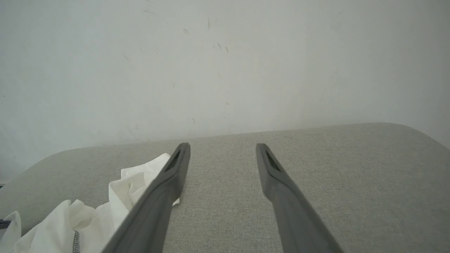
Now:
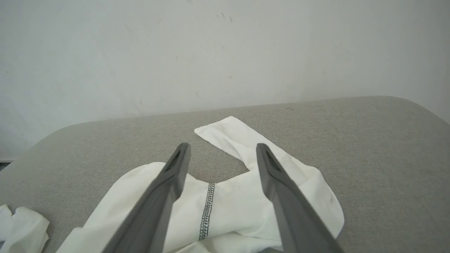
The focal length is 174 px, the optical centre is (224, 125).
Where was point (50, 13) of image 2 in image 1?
[51, 42]
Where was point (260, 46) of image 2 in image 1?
[255, 74]
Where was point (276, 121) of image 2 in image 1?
[274, 151]
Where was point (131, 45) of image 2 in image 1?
[129, 72]
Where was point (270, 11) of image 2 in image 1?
[264, 41]
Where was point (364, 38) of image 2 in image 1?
[358, 65]
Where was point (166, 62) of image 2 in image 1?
[163, 89]
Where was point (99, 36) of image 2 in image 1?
[98, 64]
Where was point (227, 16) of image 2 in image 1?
[222, 46]
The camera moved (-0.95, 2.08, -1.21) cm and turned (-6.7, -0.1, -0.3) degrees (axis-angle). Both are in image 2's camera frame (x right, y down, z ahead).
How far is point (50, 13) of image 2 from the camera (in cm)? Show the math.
Same point in image 1: (51, 42)
Lens distortion: too large to triangulate
Depth ≈ 49.7 cm
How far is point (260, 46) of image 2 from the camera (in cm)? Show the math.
Same point in image 1: (255, 74)
Lens distortion: small
With the camera's turn undone = (255, 74) rotated by (6.7, 0.1, 0.3) degrees = (257, 51)
Parallax in y = 51 − 46 = 5 px, too small to triangulate
Depth ≈ 48.2 cm
